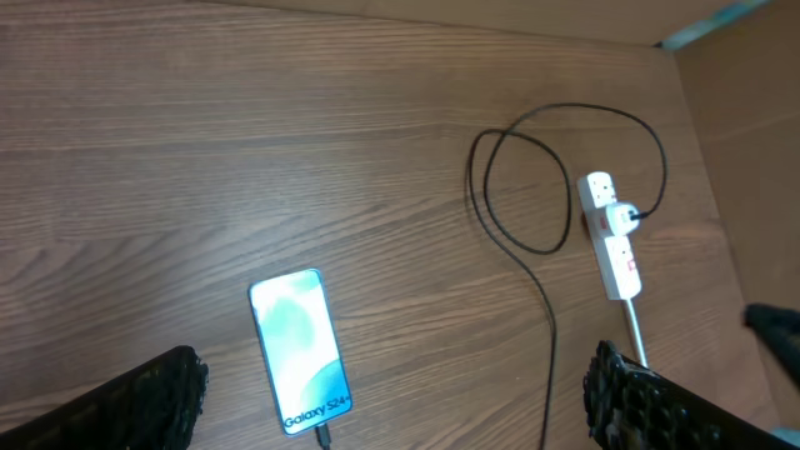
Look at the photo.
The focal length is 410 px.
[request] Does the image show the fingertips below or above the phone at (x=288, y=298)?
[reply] Below
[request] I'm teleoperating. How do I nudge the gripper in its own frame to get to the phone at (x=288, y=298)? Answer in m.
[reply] 0.120 m left, 0.186 m down, 0.281 m forward
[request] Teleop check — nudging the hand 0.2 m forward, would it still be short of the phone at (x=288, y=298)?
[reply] Yes
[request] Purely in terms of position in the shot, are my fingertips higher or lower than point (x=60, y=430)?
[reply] Higher
